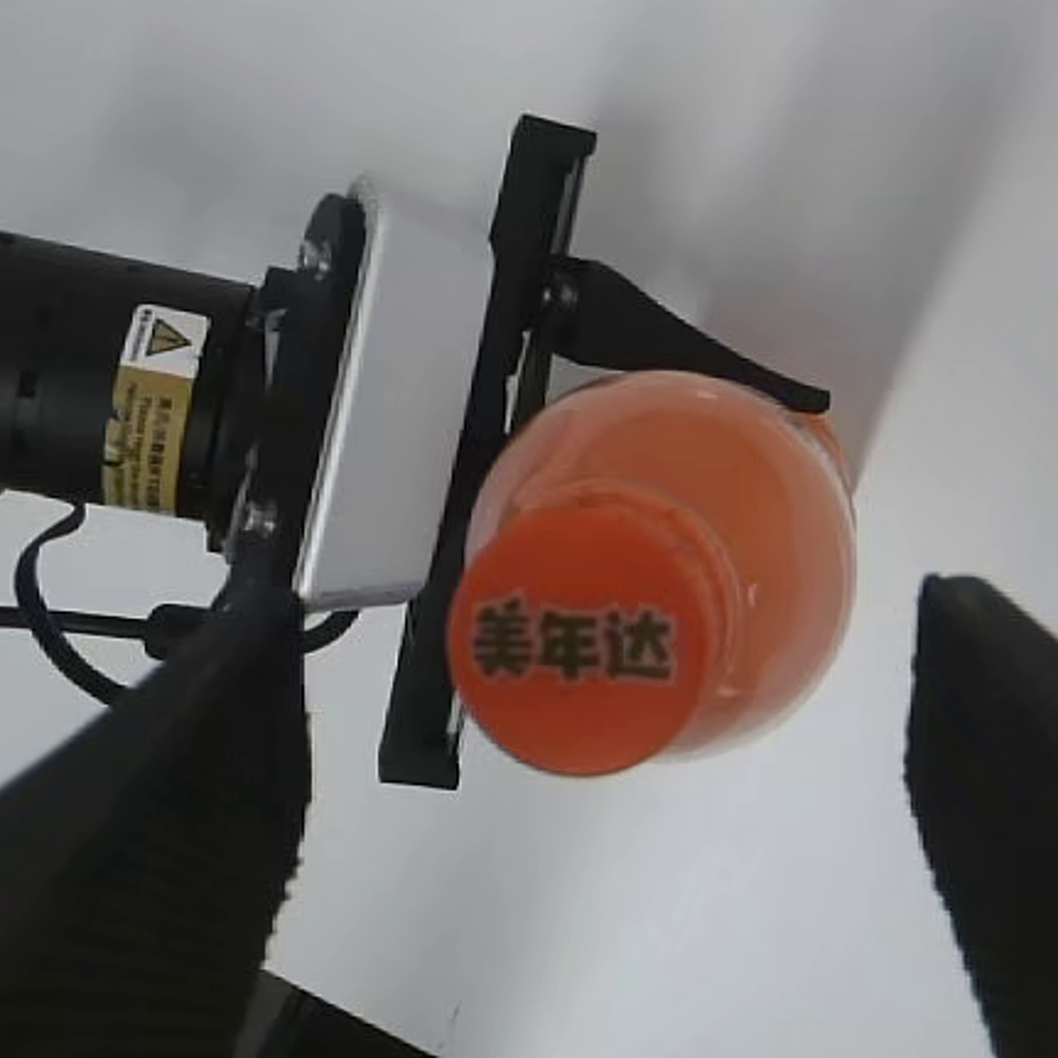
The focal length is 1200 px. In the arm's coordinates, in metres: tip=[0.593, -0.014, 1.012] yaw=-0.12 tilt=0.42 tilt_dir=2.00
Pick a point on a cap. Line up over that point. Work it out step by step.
Cap: at (575, 637)
Spot straight below the gripper: (623, 662)
Error right in the picture: about -0.005 m
Error up in the picture: about 0.002 m
Picture right, in the arm's axes = (cos(yaw), sin(yaw)) = (cos(-0.12), sin(-0.12)) = (0.993, -0.120)
Picture up, in the arm's axes = (-sin(yaw), cos(yaw)) = (0.120, 0.993)
Move = error right * picture right + error up * picture up = -0.005 * (0.993, -0.120) + 0.002 * (0.120, 0.993) = (-0.005, 0.003) m
Goal = tip + move = (0.593, -0.014) + (-0.005, 0.003) = (0.588, -0.011) m
Distance to move = sqrt((-0.005)^2 + 0.003^2) = 0.006 m
Lined up already (within 0.02 m)? 0.006 < 0.02, so yes
